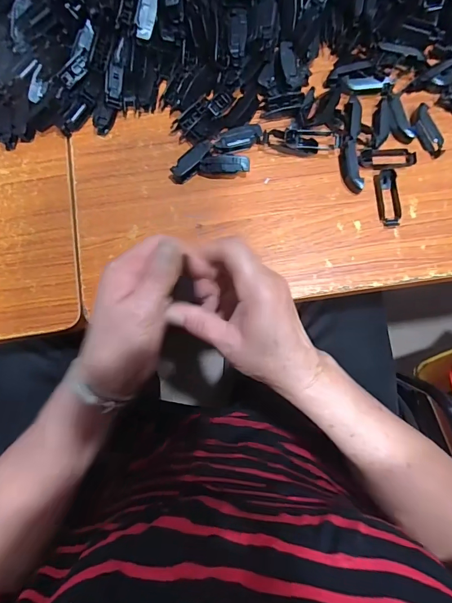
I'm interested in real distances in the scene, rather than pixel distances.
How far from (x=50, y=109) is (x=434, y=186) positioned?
390 mm

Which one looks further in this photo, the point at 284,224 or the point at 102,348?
the point at 284,224

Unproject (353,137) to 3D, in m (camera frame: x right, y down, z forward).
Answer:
(0.126, -0.162, 0.364)

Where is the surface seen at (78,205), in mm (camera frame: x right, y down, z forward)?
(-150, -97, 372)

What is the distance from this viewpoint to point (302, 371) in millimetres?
279

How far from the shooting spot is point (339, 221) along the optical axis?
0.365 metres

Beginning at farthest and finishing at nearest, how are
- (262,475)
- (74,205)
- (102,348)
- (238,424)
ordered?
(238,424)
(74,205)
(262,475)
(102,348)

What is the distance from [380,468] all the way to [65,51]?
0.473 meters

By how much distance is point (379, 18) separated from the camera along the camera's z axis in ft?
1.200

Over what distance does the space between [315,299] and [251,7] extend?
28.7 cm

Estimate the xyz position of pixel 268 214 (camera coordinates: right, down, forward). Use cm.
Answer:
(4.3, -8.7, 36.9)

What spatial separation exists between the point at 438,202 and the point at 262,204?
0.572 ft

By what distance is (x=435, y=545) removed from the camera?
284mm

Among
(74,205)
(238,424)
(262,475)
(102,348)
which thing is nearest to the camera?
(102,348)

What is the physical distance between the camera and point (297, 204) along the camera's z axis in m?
0.370

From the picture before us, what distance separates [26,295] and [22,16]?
0.880ft

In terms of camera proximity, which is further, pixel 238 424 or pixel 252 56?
pixel 238 424

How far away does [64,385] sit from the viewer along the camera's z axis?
273mm

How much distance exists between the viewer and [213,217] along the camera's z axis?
36.9 centimetres

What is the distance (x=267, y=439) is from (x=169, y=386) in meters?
0.498

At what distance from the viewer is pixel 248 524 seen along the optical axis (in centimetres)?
24.3

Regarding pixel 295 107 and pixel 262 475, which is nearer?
pixel 262 475

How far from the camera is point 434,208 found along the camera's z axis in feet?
1.199
